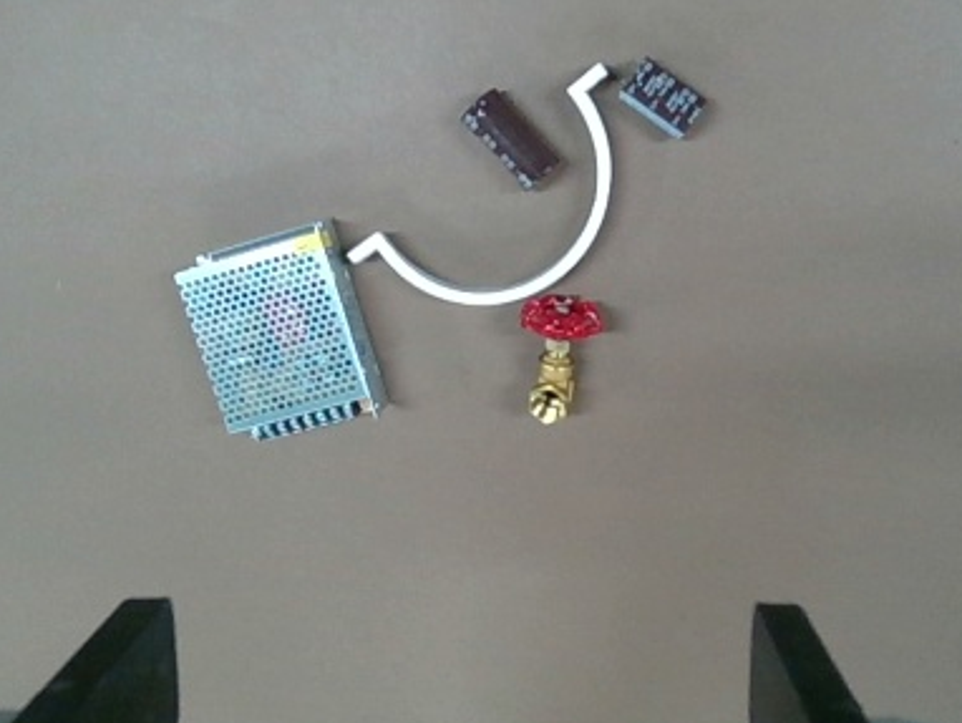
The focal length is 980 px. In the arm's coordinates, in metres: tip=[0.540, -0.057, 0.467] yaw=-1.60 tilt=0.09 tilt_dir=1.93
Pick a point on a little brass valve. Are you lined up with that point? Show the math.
Little brass valve: pixel (557, 316)
Spot straight below the gripper: (569, 299)
Offset right in the image ≈ -0.007 m
Offset up in the image ≈ -0.009 m
Image right, in the arm's axes = (cos(yaw), sin(yaw)) = (cos(-1.60), sin(-1.60)) = (-0.029, -1.000)
Image up, in the arm's axes = (-sin(yaw), cos(yaw)) = (1.000, -0.029)
Move = offset right × image right + offset up × image up = -0.007 × (-0.029, -1.000) + (-0.009) × (1.000, -0.029) = (-0.009, 0.007) m
New position = tip + move = (0.540, -0.057) + (-0.009, 0.007) = (0.531, -0.050) m
Distance to move = √((-0.009)² + 0.007²) = 0.011 m
Lined up (within 0.02 m)? 0.011 < 0.02, so yes
